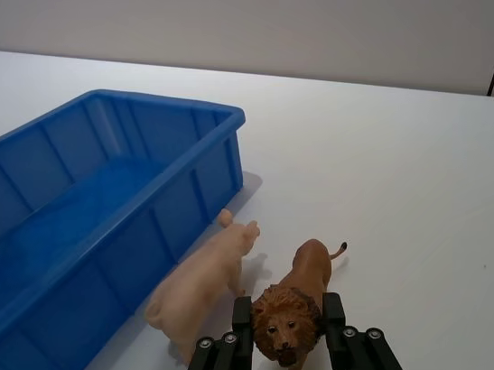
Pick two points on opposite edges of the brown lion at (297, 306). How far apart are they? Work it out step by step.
Physical size ≈ 2.9 cm
Edges: (259, 296), (319, 313)
Size in pixels = √((319 − 259)² + (313 − 296)²) = 62 px
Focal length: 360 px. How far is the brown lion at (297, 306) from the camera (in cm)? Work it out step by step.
Distance = focal length × physical size ÷ size in pixels = 360 × 2.9 ÷ 62 = 16.8 cm
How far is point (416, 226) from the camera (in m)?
0.281
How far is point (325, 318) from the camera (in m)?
0.158
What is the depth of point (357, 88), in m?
0.476
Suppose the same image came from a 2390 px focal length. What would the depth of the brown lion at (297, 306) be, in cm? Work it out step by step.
Distance = focal length × physical size ÷ size in pixels = 2390 × 2.9 ÷ 62 = 111.8 cm
